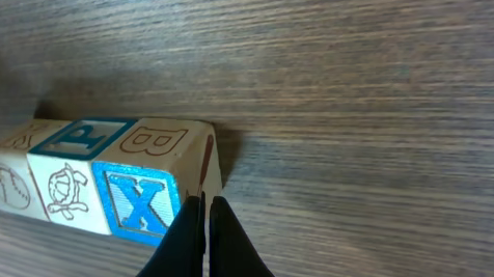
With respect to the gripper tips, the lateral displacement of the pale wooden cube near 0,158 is 2.9 in left.
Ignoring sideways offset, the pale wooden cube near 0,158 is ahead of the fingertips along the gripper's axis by 1.0 in.
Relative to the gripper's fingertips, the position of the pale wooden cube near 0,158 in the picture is higher.
